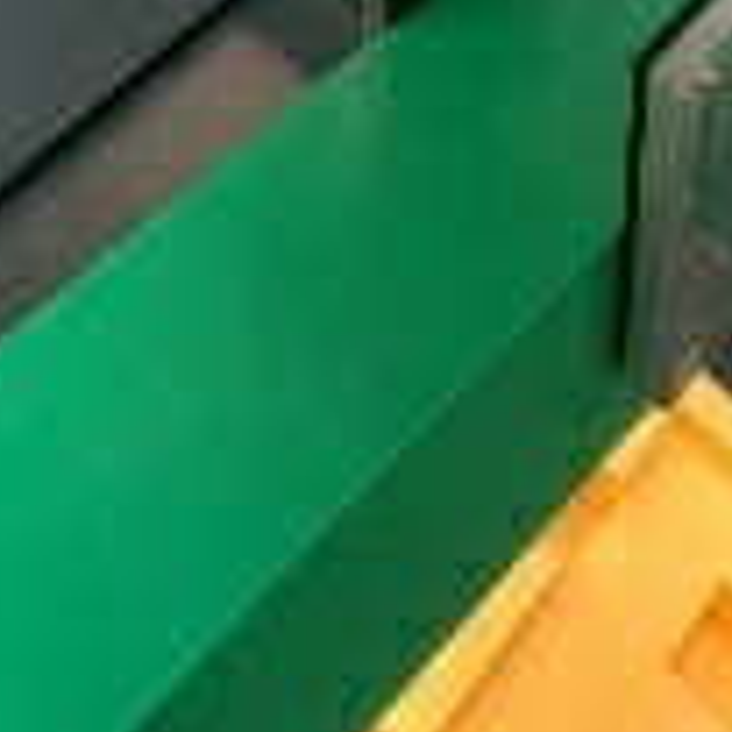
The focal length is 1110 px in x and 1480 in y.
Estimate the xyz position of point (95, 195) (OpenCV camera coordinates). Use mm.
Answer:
(-119, -57, 516)

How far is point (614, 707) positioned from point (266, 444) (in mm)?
261

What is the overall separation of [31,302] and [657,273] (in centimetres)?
41.0

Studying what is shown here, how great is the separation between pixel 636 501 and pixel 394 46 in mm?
261

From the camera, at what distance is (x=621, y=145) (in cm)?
12.7

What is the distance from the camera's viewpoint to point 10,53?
0.52 m

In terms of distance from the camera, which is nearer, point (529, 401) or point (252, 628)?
point (252, 628)

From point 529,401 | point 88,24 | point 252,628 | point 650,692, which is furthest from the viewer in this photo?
point 88,24

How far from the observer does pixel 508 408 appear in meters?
0.12

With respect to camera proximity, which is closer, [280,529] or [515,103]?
[280,529]

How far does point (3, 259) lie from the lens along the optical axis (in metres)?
0.50

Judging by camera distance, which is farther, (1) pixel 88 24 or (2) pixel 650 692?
(1) pixel 88 24

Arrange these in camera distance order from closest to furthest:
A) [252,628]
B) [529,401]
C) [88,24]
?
[252,628] → [529,401] → [88,24]

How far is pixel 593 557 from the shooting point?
36.8cm

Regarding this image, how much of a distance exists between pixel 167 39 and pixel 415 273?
456 mm

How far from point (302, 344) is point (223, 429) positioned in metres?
0.01

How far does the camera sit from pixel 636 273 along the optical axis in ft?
0.40

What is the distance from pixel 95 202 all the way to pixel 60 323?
410 millimetres

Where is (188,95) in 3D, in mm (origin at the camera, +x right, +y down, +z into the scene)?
(-82, -95, 543)

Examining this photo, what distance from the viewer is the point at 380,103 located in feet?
0.44

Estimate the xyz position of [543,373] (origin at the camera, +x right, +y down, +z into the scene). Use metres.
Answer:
(0.020, 0.001, 0.122)

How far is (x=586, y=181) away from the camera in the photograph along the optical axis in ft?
0.41

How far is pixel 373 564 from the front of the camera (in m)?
0.11
